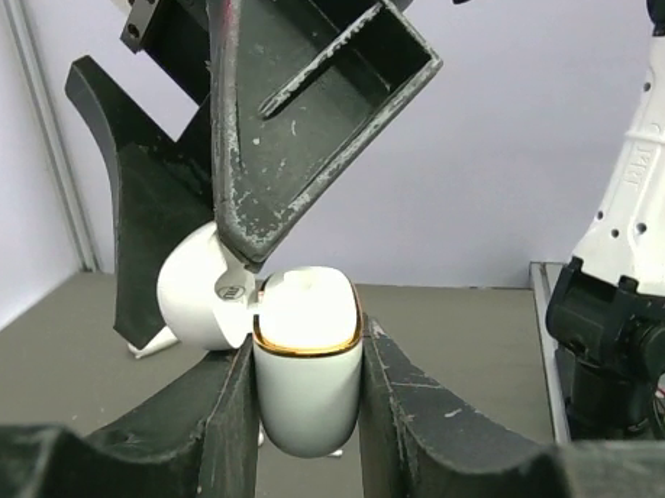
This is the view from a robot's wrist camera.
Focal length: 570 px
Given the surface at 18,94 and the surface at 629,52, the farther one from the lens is the surface at 18,94.
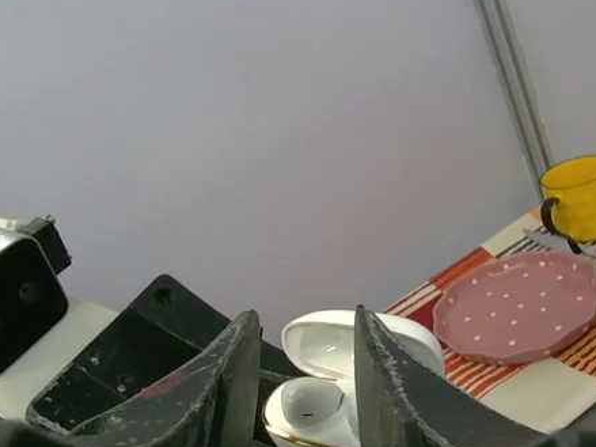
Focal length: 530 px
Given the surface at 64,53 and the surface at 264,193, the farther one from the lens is the surface at 264,193.
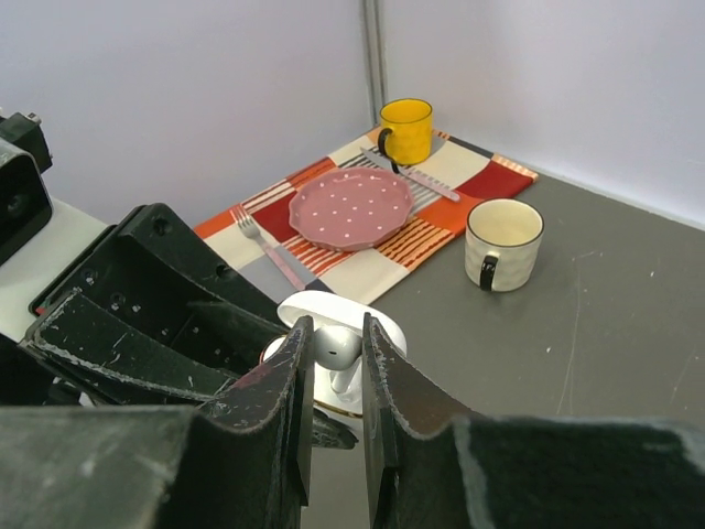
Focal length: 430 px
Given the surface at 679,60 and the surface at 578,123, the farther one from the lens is the surface at 578,123.
